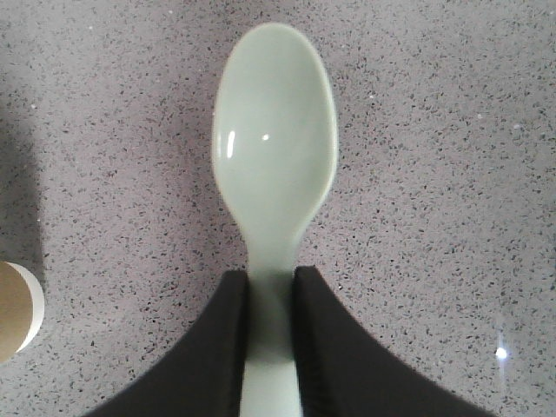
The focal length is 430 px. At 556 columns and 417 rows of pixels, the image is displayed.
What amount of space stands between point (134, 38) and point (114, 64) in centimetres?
2.2

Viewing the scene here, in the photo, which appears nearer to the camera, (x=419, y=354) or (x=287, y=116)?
(x=287, y=116)

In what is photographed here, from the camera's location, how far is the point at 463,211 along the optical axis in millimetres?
266

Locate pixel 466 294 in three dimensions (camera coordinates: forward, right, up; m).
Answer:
(0.259, 0.119, -0.062)

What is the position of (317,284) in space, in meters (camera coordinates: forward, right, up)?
(0.104, 0.012, -0.023)

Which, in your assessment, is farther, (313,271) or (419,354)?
(419,354)

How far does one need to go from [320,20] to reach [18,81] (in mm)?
205

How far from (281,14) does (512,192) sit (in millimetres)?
187

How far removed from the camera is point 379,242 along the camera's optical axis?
264 mm

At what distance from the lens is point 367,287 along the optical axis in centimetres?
26.1

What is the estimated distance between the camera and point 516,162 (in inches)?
10.64

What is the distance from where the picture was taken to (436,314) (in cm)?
25.7

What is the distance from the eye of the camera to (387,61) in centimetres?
28.2

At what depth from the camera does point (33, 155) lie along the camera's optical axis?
11.02 inches

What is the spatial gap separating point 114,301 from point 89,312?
0.054ft

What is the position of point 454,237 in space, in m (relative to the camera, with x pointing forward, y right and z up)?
(0.264, 0.115, -0.029)

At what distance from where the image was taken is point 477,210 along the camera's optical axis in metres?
0.27

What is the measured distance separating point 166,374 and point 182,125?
0.22 metres

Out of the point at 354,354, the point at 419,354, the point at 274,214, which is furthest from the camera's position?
the point at 419,354

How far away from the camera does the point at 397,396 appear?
6.3 cm

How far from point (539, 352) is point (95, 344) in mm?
263

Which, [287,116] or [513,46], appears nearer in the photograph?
[287,116]

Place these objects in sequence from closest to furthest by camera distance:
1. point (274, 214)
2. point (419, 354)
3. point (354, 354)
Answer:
point (354, 354) → point (274, 214) → point (419, 354)
